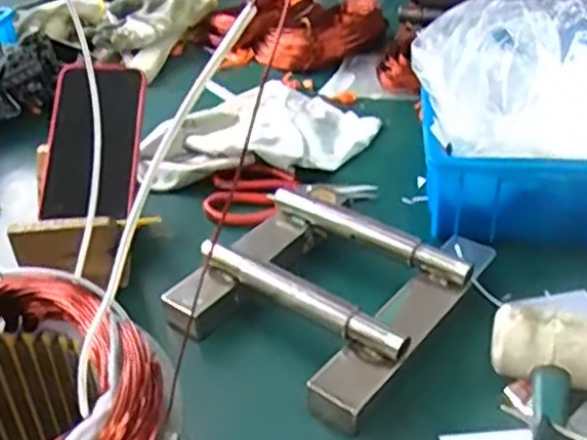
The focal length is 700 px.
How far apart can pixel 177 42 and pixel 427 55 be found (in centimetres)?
46.2

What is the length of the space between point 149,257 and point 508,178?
0.302 m

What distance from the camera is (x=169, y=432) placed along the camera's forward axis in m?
0.280

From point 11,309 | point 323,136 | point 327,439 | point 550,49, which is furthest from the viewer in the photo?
point 323,136

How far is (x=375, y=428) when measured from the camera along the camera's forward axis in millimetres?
450

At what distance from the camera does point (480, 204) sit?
1.889 feet

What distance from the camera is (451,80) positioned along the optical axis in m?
0.617

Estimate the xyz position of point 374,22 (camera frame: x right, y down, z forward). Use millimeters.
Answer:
(110, -269, 962)

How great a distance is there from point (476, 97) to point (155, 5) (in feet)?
1.765

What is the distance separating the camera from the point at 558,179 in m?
0.560

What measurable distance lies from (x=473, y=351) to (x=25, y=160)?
496 mm

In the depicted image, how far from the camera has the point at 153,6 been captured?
97.9cm

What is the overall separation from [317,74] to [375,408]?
531 mm

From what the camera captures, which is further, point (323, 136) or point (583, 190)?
point (323, 136)

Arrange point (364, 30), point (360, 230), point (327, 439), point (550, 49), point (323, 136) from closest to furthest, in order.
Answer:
point (327, 439) → point (360, 230) → point (550, 49) → point (323, 136) → point (364, 30)

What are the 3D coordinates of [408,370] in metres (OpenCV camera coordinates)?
(0.078, 0.103, 0.484)

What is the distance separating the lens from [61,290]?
0.308 meters

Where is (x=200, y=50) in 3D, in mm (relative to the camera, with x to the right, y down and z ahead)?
(-137, -249, 1029)

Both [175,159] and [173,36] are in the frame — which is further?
[173,36]

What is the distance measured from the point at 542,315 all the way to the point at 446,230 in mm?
151

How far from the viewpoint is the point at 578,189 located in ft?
1.845

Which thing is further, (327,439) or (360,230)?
(360,230)

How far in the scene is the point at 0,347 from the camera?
0.328 meters
